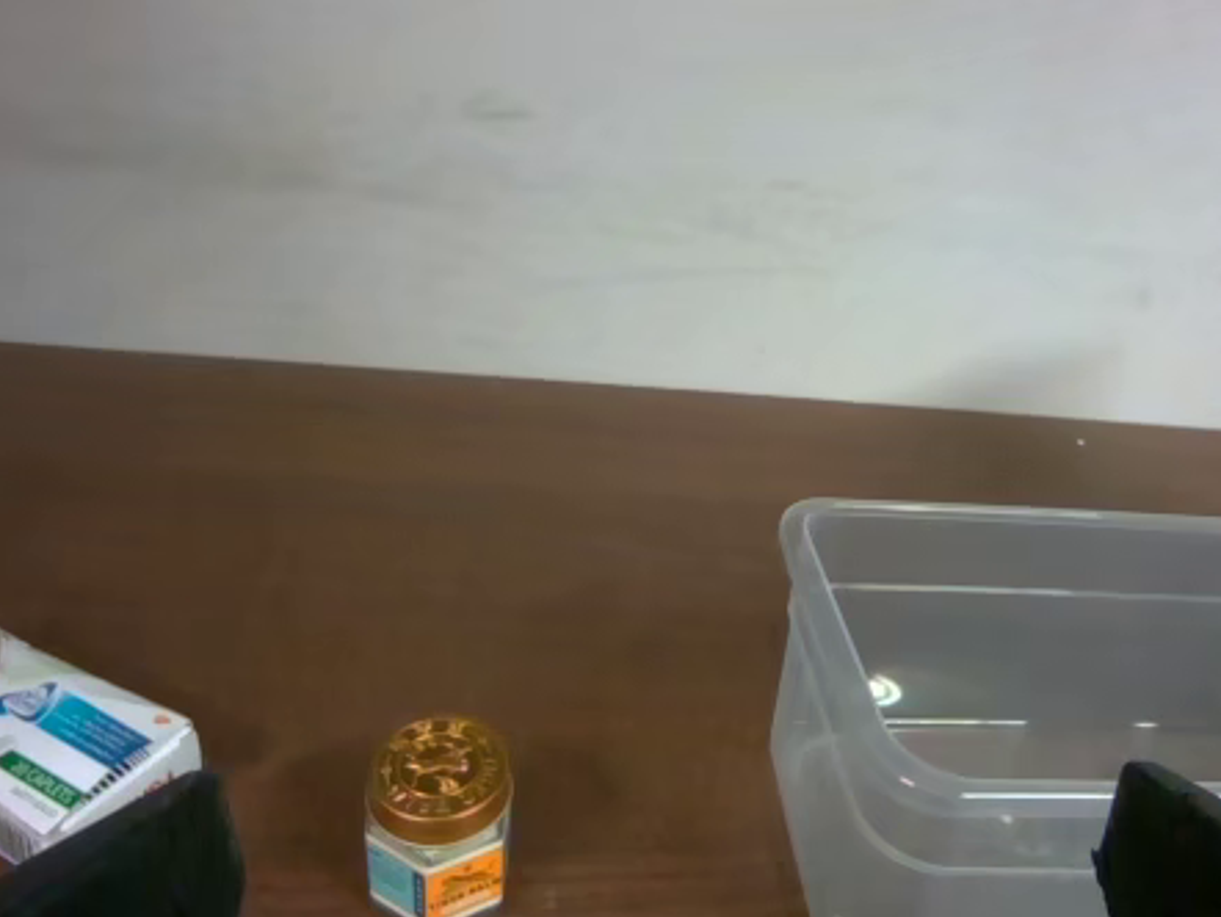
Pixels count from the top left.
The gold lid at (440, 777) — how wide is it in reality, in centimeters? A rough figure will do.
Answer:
4 cm.
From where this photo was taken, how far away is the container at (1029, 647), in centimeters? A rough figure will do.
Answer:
35 cm.
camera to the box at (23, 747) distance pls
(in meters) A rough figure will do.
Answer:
0.26 m.
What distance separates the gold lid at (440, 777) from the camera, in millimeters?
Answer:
245 mm.
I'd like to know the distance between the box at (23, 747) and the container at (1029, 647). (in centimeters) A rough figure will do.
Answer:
34 cm.
